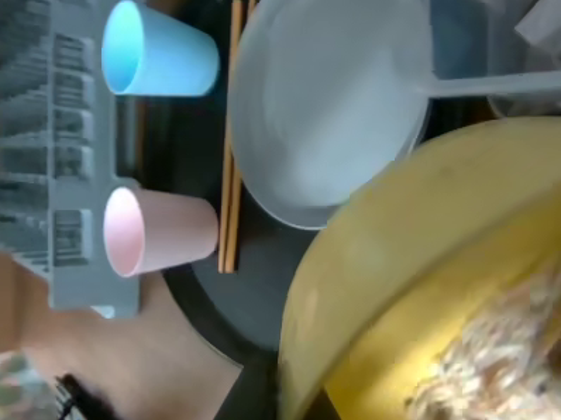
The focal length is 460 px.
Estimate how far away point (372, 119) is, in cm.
29.8
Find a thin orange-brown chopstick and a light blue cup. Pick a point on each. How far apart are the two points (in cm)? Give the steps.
Thin orange-brown chopstick: pixel (236, 2), depth ≈ 39.6 cm
Light blue cup: pixel (158, 54), depth ≈ 37.9 cm
Difference in the image plane ≈ 8.1 cm
Depth difference = 39.6 − 37.9 = 1.7 cm
Total distance = √(difference in the image plane² + depth difference²) = √(8.1² + 1.7²) = 8.3 cm
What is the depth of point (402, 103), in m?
0.28
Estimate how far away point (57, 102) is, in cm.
49.0
